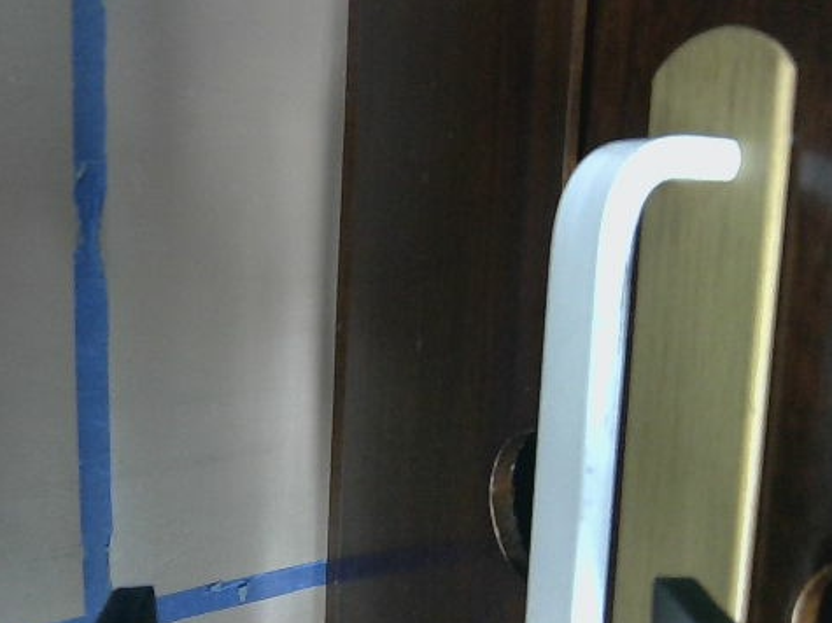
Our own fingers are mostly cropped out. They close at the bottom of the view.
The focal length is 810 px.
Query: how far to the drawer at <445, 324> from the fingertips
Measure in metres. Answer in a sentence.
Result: The gap is 0.097 m.
